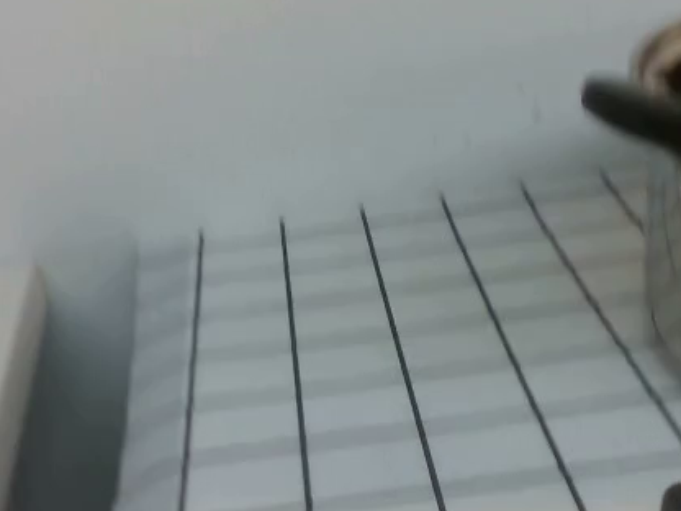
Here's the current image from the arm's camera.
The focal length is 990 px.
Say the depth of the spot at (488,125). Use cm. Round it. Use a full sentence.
The camera depth at the spot at (488,125) is 61 cm.

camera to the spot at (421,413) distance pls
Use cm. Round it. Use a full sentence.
Looking through the camera, the spot at (421,413) is about 43 cm away.

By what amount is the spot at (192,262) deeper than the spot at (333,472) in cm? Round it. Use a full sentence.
The depth of the spot at (192,262) exceeds that of the spot at (333,472) by 19 cm.

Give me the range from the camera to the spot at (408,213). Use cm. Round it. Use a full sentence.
The range from the camera to the spot at (408,213) is 61 cm.

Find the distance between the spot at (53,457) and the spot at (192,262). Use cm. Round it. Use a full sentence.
distance from the spot at (53,457) to the spot at (192,262) is roughly 21 cm

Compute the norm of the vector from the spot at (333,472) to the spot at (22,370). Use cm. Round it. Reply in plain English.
Straight-line distance, the spot at (333,472) to the spot at (22,370): 22 cm.

